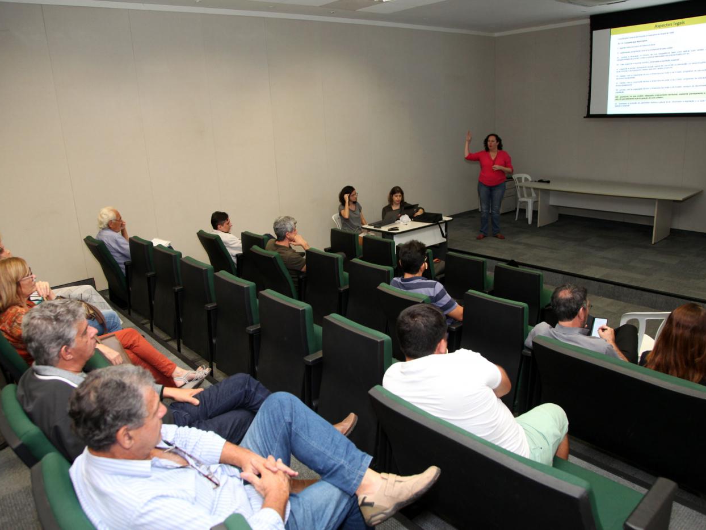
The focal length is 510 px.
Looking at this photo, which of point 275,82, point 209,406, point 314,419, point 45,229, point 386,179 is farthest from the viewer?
point 386,179

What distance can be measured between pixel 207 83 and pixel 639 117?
6563 mm

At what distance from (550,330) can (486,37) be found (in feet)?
27.7

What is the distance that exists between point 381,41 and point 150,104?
12.8 ft

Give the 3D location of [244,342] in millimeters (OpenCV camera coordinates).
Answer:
(-722, 513, 3390)

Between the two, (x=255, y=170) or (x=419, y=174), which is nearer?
(x=255, y=170)

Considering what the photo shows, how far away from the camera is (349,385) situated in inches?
101

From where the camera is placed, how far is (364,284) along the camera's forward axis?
13.1ft

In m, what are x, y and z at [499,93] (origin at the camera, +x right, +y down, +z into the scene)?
(2.87, -3.36, 9.97)

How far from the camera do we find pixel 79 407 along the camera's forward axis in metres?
1.47

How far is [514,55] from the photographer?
9558 mm

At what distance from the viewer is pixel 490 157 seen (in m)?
8.16

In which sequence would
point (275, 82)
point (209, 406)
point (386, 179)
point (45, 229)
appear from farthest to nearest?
point (386, 179) → point (275, 82) → point (45, 229) → point (209, 406)

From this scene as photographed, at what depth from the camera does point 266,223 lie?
7.39 metres

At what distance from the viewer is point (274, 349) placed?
3089 mm

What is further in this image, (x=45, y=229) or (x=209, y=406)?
(x=45, y=229)

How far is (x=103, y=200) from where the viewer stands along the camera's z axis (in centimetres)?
597

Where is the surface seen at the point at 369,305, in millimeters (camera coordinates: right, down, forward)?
(131, 315, 3976)

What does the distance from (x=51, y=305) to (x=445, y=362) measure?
169 centimetres

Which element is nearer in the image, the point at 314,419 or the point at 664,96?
the point at 314,419

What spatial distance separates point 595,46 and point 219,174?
629cm

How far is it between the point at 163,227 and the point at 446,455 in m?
5.60

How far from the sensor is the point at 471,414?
6.14ft
